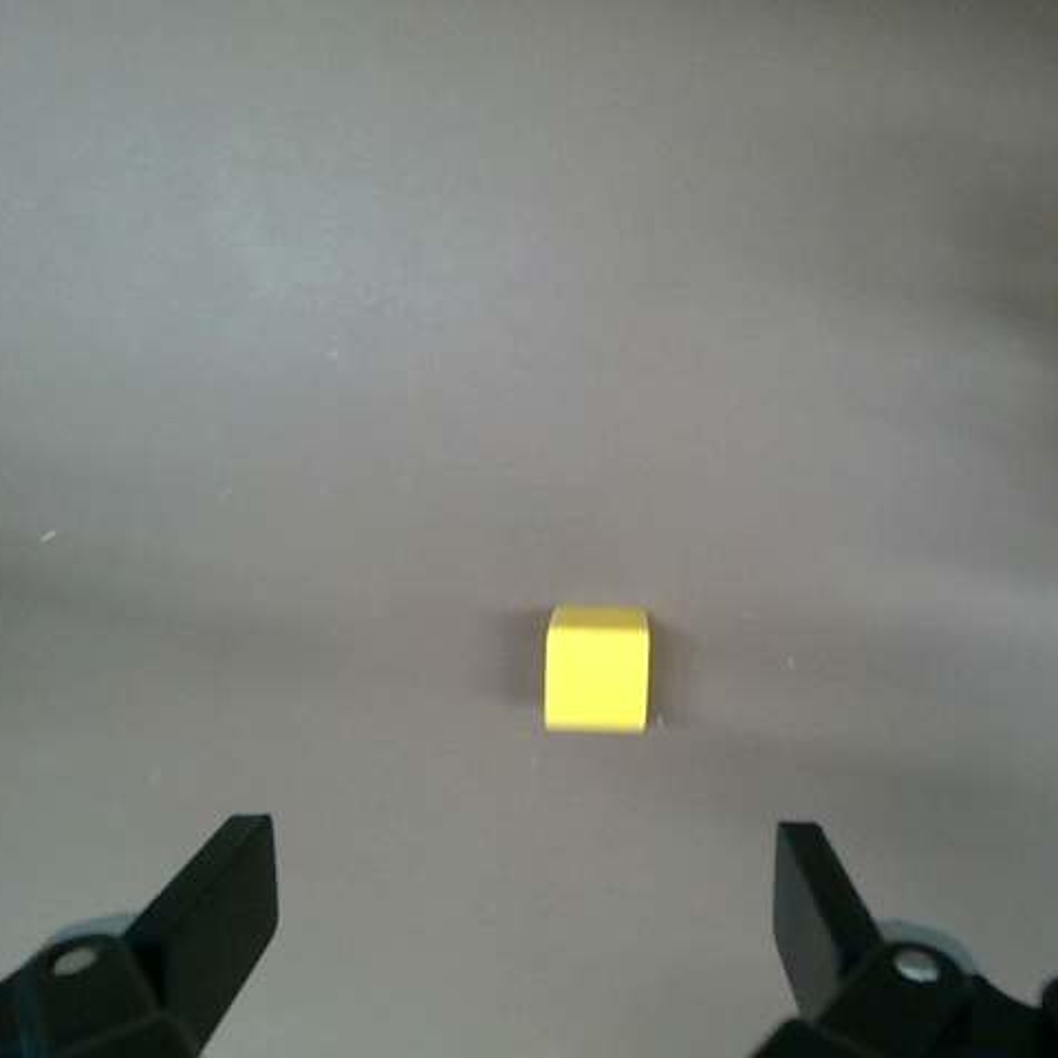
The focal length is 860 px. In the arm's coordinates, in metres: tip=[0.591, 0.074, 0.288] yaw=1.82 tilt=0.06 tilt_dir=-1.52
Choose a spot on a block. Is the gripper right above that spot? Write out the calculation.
Block: at (596, 644)
Going straight down, the gripper lands at: (597, 587)
Error right in the picture ≈ 0.001 m
Error up in the picture ≈ -0.019 m
Picture right, in the arm's axes = (cos(yaw), sin(yaw)) = (cos(1.82), sin(1.82)) = (-0.247, 0.969)
Picture up, in the arm's axes = (-sin(yaw), cos(yaw)) = (-0.969, -0.247)
Move = error right × picture right + error up × picture up = 0.001 × (-0.247, 0.969) + (-0.019) × (-0.969, -0.247) = (0.018, 0.006) m
New position = tip + move = (0.591, 0.074) + (0.018, 0.006) = (0.609, 0.080) m
Distance to move = √(0.018² + 0.006²) = 0.019 m
Lined up (within 0.02 m)? 0.019 < 0.02, so yes
